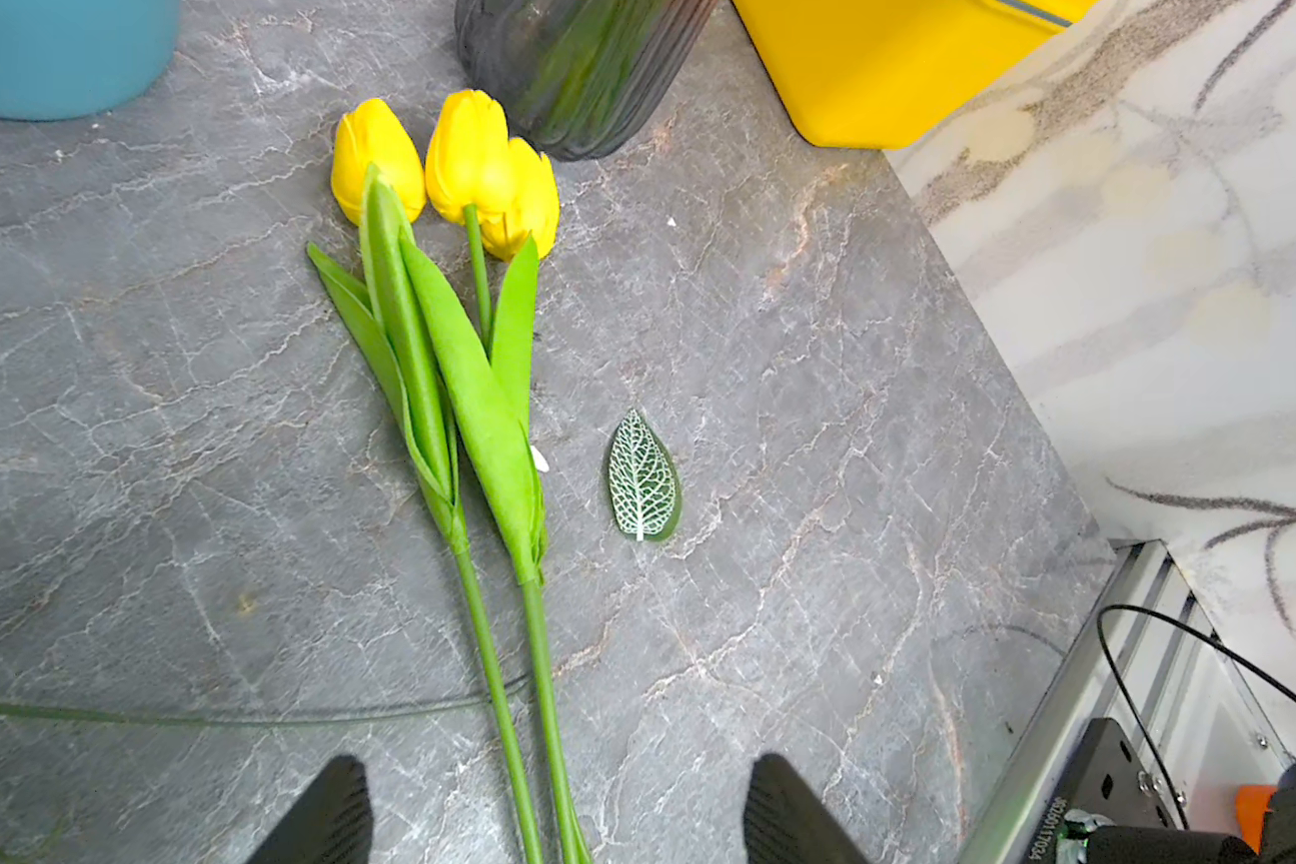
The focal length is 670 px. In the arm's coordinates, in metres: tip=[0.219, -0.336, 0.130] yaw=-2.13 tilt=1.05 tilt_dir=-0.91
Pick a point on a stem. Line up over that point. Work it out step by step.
Stem: pixel (476, 248)
Where the gripper would land: (331, 788)
Gap right in the picture ≈ 0.019 m
Gap up in the picture ≈ 0.160 m
Picture right, in the arm's axes = (cos(yaw), sin(yaw)) = (cos(-2.13), sin(-2.13)) = (-0.531, -0.848)
Picture up, in the arm's axes = (-sin(yaw), cos(yaw)) = (0.848, -0.531)
Move = gap right × picture right + gap up × picture up = 0.019 × (-0.531, -0.848) + 0.160 × (0.848, -0.531) = (0.126, -0.101) m
Target = tip + move = (0.219, -0.336) + (0.126, -0.101) = (0.345, -0.437) m
Distance to move = √(0.126² + (-0.101)²) = 0.161 m
Lined up already (within 0.02 m)? 0.161 ≥ 0.02, so no
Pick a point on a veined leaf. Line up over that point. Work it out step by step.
Veined leaf: pixel (643, 478)
Where the gripper would land: (331, 788)
Gap right in the picture ≈ 0.112 m
Gap up in the picture ≈ 0.107 m
Picture right, in the arm's axes = (cos(yaw), sin(yaw)) = (cos(-2.13), sin(-2.13)) = (-0.531, -0.848)
Picture up, in the arm's axes = (-sin(yaw), cos(yaw)) = (0.848, -0.531)
Move = gap right × picture right + gap up × picture up = 0.112 × (-0.531, -0.848) + 0.107 × (0.848, -0.531) = (0.031, -0.152) m
Target = tip + move = (0.219, -0.336) + (0.031, -0.152) = (0.250, -0.488) m
Distance to move = √(0.031² + (-0.152)²) = 0.155 m
Lined up already (within 0.02 m)? 0.155 ≥ 0.02, so no
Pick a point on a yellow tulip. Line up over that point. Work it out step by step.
Yellow tulip: pixel (369, 139)
Where the gripper would land: (331, 788)
Gap right in the picture ≈ -0.024 m (as if seen from straight overhead; perspective puts the point's pixel right of the landing spot)
Gap up in the picture ≈ 0.187 m
Picture right, in the arm's axes = (cos(yaw), sin(yaw)) = (cos(-2.13), sin(-2.13)) = (-0.531, -0.848)
Picture up, in the arm's axes = (-sin(yaw), cos(yaw)) = (0.848, -0.531)
Move = gap right × picture right + gap up × picture up = -0.024 × (-0.531, -0.848) + 0.187 × (0.848, -0.531) = (0.171, -0.079) m
Target = tip + move = (0.219, -0.336) + (0.171, -0.079) = (0.390, -0.415) m
Distance to move = √(0.171² + (-0.079)²) = 0.188 m
Lined up already (within 0.02 m)? 0.188 ≥ 0.02, so no
